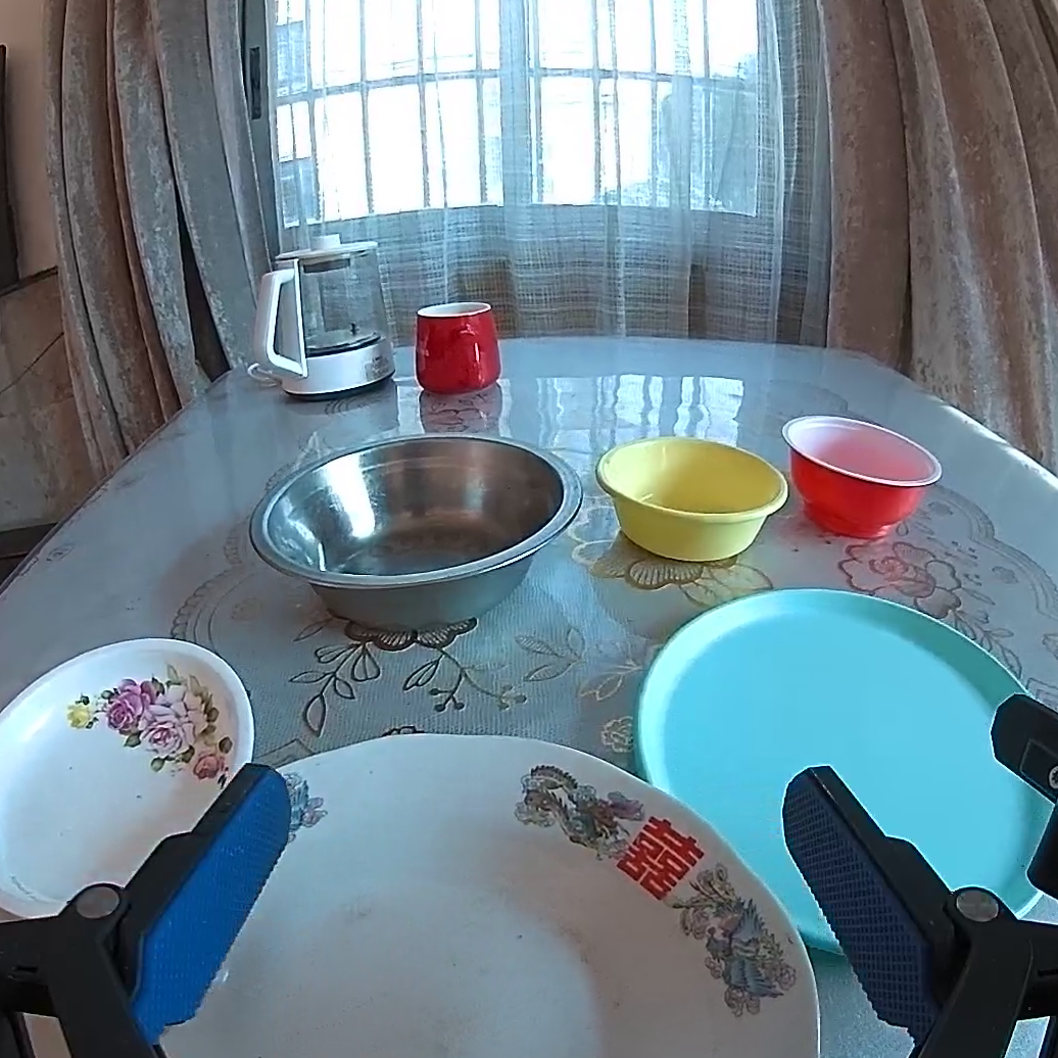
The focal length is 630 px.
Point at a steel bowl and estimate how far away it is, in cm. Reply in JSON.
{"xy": [418, 528], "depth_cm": 37.9}
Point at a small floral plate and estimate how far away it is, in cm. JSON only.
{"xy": [100, 763], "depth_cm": 22.6}
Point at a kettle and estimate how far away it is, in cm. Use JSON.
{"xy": [327, 324], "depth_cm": 61.0}
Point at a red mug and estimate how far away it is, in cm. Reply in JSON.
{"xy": [457, 345], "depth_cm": 58.7}
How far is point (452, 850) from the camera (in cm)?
18.9
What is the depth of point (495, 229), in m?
1.002
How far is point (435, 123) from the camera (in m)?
1.011
